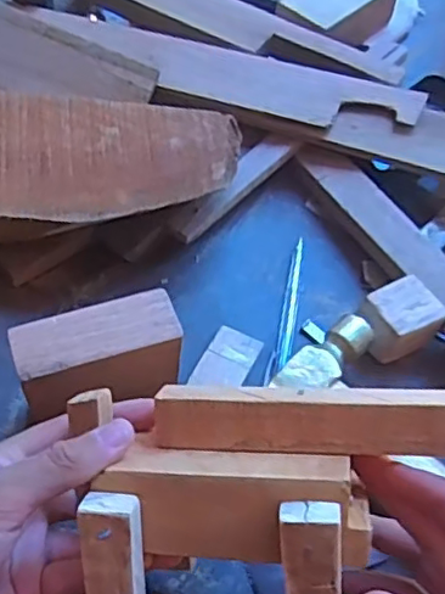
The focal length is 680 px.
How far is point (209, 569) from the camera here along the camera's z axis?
382 mm

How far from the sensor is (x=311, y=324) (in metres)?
0.478

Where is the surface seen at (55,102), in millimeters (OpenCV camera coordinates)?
(-118, -133, 497)

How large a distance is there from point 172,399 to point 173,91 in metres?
0.317

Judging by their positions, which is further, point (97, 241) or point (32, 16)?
point (32, 16)

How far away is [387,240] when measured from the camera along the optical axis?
492 millimetres

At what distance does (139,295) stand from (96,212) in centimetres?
9.3

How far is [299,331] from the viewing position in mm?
474

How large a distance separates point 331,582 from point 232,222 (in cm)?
32.9

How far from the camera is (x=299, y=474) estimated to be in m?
0.259

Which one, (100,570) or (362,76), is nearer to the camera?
(100,570)

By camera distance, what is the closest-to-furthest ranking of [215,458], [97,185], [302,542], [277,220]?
[302,542]
[215,458]
[97,185]
[277,220]

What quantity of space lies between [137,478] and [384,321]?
230mm

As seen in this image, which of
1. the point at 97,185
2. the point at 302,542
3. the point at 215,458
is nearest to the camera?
the point at 302,542

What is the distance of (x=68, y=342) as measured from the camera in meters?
0.359

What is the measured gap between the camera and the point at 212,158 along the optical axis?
18.65 inches

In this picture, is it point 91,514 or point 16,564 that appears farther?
point 16,564

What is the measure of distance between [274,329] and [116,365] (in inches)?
5.67

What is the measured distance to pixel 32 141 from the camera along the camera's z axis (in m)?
0.478

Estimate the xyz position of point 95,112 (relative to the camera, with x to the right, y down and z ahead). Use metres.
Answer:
(-0.089, -0.125, 0.494)

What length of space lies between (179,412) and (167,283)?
215 millimetres

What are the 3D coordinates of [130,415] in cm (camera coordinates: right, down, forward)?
(-4.2, 5.4, 30.8)

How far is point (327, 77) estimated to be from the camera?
0.540 meters
